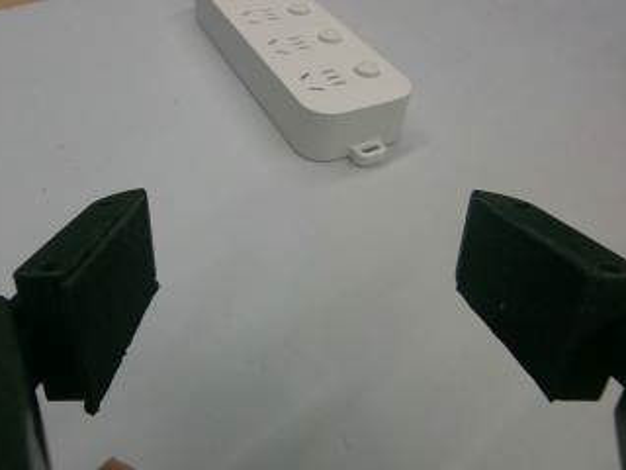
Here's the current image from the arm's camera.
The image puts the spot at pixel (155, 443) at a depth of 14.0 centimeters.
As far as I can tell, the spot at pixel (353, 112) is 22.1 centimeters from the camera.
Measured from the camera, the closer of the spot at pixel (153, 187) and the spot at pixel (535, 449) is the spot at pixel (535, 449).
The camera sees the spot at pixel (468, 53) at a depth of 33.7 centimeters.
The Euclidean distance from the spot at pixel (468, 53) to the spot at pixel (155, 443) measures 33.6 centimeters.
